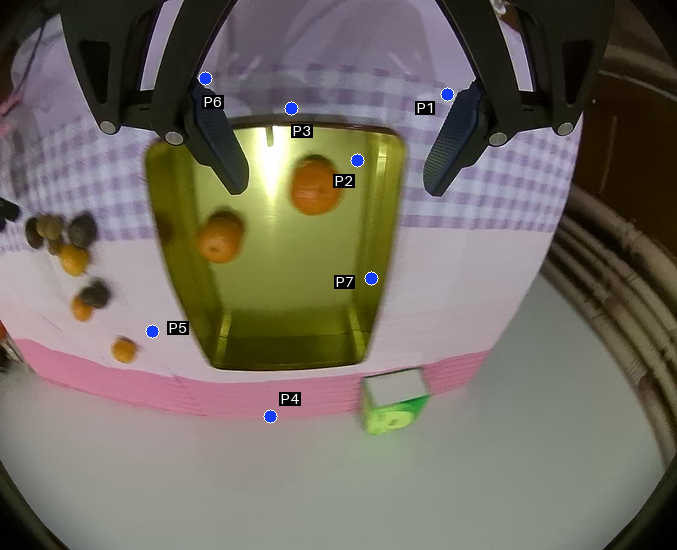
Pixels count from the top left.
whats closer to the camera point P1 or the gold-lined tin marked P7 Point P1, I think.
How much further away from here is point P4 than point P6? I'd say 28.6 cm.
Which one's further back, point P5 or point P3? point P5
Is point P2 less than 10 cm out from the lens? No
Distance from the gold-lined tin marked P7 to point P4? Best guess: 36.9 cm.
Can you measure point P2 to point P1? Roughly 10.0 cm in a straight line.
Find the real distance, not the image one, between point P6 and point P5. Roughly 29.8 cm.
